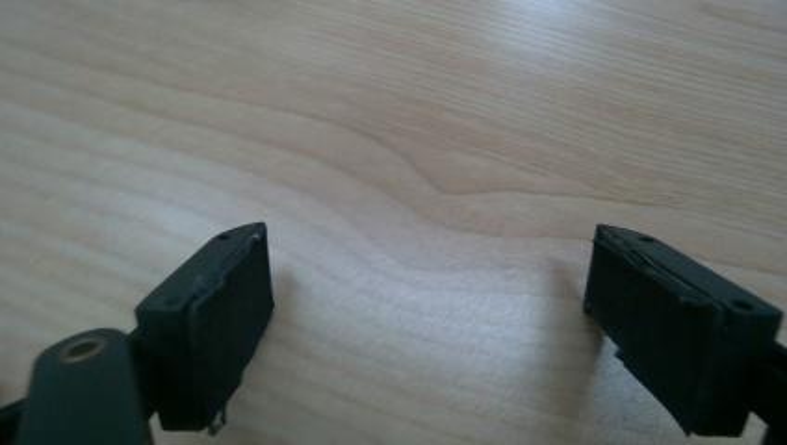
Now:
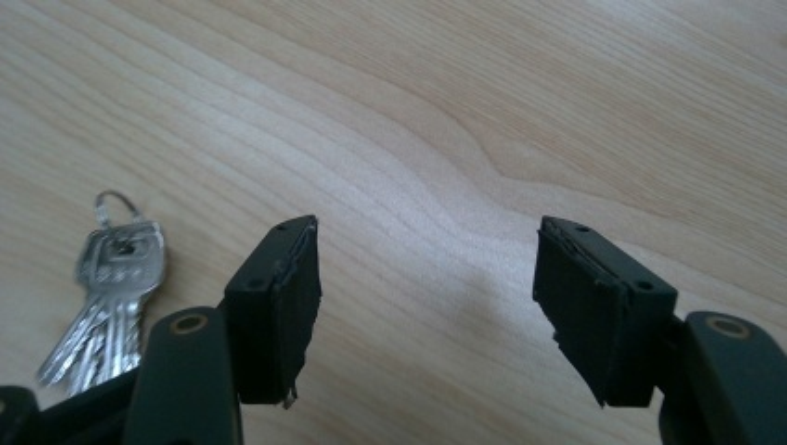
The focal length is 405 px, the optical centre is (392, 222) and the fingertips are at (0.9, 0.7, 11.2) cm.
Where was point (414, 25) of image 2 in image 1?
[309, 48]
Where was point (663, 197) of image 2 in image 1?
[639, 183]
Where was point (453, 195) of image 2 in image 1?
[388, 228]
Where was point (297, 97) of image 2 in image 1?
[176, 146]
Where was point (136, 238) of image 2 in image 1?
out of view
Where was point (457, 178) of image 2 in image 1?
[389, 207]
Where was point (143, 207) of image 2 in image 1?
out of view
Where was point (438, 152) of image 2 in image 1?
[360, 180]
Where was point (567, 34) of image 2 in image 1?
[481, 32]
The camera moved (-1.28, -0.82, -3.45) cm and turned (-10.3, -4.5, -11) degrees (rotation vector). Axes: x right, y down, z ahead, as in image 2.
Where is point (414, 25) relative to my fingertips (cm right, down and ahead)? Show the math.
In image 1: (309, 48)
Lens distortion: small
Corrected for the turn = (309, 48) rotated by (10.3, 4.5, 11) degrees = (380, -55)
Shift in y = -55 − 25 = -80 px
Pixels from centre = -55 − 222 = -277 px
Depth = (focal length × move down − pixels from centre × move ahead) / shift = (405 × (-0.82) − (-277) × (-3.45)) / (-80) = (-332.1 − 955.65) / (-80) = -1287.75 / (-80) = 16.1 cm
Right of the camera = (x − centre x) × depth / focal length = (414 − 392) × 16.1 / 405 = 0.9 cm
Down from the camera = (y − centre y) × depth / focal length = (25 − 222) × 16.1 / 405 = -7.8 cm
From the fingertips = (right, down, depth) − fingertips = (0.9, -7.8, 16.1) − (0.9, 0.7, 11.2) = (0.0, -8.5, 4.9) cm
Between the fingers? no
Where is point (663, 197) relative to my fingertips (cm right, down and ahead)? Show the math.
In image 1: (639, 183)
Lens distortion: small
Corrected for the turn = (639, 183) rotated by (10.3, 4.5, 11) degrees = (702, 159)
Shift in x = 702 − 663 = 39 px
Pixels from centre = 702 − 392 = 310 px
Depth = (focal length × move right − pixels from centre × move ahead) / shift = (405 × (-1.28) − 310 × (-3.45)) / 39 = (-518.4 − (-1069.5)) / 39 = 551.1 / 39 = 14.1 cm
Right of the camera = (x − centre x) × depth / focal length = (663 − 392) × 14.1 / 405 = 9.4 cm
Down from the camera = (y − centre y) × depth / focal length = (197 − 222) × 14.1 / 405 = -0.9 cm
From the fingertips = (right, down, depth) − fingertips = (9.4, -0.9, 14.1) − (0.9, 0.7, 11.2) = (8.5, -1.6, 2.9) cm
Between the fingers? no
